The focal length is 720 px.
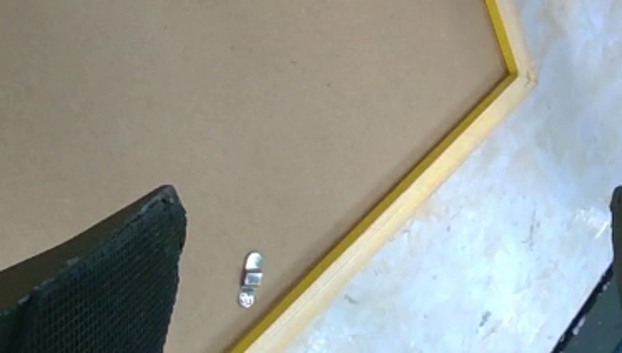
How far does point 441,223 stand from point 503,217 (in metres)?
0.06

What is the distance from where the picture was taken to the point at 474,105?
1.314ft

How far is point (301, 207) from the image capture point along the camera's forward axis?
1.095 feet

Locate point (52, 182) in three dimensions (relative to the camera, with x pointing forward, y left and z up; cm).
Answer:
(26.5, 8.9, -0.1)

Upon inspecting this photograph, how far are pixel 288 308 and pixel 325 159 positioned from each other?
0.07 metres

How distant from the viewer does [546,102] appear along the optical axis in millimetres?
459

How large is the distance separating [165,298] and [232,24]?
17.7cm

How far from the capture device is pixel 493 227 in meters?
0.44

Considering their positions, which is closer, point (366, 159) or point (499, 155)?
point (366, 159)

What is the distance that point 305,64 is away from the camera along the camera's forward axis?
1.059ft

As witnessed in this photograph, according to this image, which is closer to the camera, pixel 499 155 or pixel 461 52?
pixel 461 52

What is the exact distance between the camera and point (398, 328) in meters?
0.40

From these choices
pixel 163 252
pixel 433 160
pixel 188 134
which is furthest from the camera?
pixel 433 160

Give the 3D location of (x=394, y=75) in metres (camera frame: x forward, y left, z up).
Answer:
(0.358, -0.043, 0.051)

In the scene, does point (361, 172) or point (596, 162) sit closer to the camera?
point (361, 172)

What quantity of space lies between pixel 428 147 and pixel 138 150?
16.1 cm

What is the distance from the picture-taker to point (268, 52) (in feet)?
1.02

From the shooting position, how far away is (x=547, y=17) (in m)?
0.45

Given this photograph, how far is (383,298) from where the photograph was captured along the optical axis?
38.8 centimetres

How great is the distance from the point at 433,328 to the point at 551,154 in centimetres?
14.6

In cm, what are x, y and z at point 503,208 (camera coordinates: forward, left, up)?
(44.4, -12.1, -2.0)

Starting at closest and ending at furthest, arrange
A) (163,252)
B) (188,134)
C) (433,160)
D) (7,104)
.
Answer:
(163,252)
(7,104)
(188,134)
(433,160)

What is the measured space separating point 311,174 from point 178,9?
0.320ft
